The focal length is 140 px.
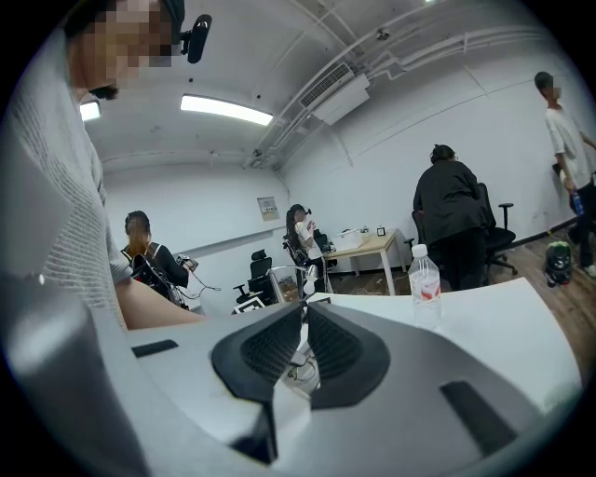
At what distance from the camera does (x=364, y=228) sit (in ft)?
7.18

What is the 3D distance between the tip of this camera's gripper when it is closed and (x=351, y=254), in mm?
1638

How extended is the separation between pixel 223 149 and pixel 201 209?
3.972 ft

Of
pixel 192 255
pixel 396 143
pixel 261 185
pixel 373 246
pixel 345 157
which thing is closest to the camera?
pixel 373 246

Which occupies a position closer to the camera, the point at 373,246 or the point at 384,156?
the point at 373,246

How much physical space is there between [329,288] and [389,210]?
1.55 meters

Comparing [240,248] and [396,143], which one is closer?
[396,143]

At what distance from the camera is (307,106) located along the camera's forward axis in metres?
1.67

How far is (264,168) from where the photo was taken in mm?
3309

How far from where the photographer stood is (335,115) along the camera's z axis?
1.91 m

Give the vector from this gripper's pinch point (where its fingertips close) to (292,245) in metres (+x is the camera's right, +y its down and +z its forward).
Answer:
(-0.112, 0.080, 1.639)

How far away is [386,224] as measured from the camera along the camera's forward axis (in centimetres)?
212.5

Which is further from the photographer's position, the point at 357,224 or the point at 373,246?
the point at 357,224

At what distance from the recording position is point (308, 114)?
6.710ft

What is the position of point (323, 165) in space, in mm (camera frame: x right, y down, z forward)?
(426, -1404, 2680)

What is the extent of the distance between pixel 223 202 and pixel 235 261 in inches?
45.32

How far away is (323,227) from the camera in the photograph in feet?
9.87

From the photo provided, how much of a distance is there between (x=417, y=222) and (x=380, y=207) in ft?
2.14

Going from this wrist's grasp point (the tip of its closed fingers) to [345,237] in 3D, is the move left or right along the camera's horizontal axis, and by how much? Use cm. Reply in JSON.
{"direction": "right", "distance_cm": 52.8}

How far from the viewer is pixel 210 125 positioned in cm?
176.1

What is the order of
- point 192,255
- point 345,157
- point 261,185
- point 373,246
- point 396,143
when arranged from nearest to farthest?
point 373,246 < point 396,143 < point 192,255 < point 345,157 < point 261,185

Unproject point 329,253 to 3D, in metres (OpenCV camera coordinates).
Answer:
(0.357, 0.256, 1.861)

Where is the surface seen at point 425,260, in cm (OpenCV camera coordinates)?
(26.7, 5.6, 24.9)

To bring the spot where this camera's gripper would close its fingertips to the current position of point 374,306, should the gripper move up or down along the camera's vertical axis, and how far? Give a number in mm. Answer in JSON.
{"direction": "down", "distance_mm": 213}

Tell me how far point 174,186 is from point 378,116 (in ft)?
11.95

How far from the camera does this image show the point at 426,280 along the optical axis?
23.9 centimetres

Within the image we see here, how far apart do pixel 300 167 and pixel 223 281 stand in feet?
9.42
